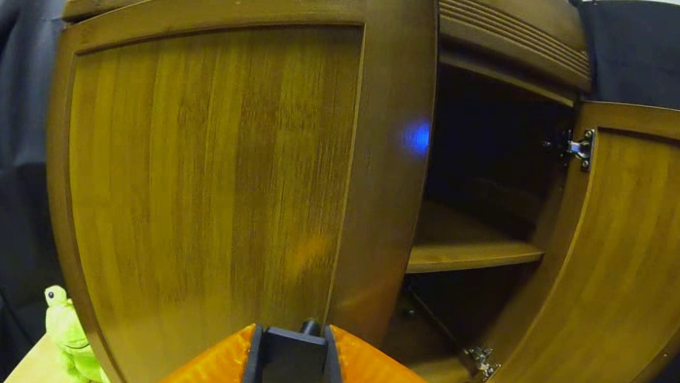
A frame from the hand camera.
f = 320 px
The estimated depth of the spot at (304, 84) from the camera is 12.0 cm.
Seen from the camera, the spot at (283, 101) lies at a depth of 12.2 cm.
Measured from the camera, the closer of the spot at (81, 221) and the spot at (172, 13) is the spot at (172, 13).
